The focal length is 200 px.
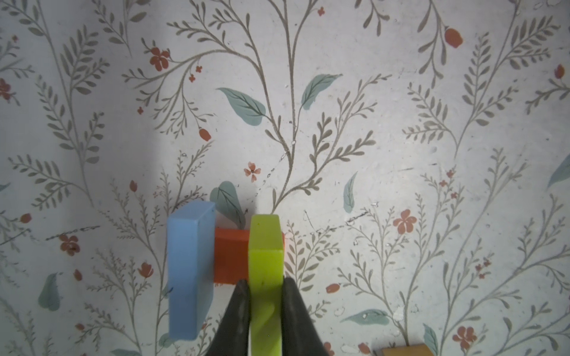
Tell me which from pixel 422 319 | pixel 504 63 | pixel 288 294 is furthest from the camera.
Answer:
pixel 422 319

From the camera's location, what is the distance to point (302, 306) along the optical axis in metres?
0.073

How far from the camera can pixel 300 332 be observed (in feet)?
0.202

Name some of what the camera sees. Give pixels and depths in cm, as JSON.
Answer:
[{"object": "lime-green block", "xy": [265, 246], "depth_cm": 8.3}, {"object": "red block", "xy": [230, 258], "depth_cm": 12.4}, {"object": "light blue block", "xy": [191, 271], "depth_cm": 9.6}]

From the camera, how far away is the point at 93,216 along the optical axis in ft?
0.472

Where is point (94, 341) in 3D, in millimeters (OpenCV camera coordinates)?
(-139, 125, 160)

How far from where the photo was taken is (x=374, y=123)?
0.121 m

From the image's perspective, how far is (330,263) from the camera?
13.5 centimetres

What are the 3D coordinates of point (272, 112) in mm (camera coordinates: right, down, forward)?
(2, -37, 125)

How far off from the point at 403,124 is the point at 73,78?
21.2 centimetres

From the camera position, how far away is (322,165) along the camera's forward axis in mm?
127

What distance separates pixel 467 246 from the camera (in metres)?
0.127

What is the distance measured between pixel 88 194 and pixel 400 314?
232 mm

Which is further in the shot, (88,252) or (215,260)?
(88,252)

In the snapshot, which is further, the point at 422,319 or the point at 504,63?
the point at 422,319

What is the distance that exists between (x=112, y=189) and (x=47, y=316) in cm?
12.1

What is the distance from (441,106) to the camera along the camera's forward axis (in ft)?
0.383

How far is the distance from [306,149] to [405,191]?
68 millimetres
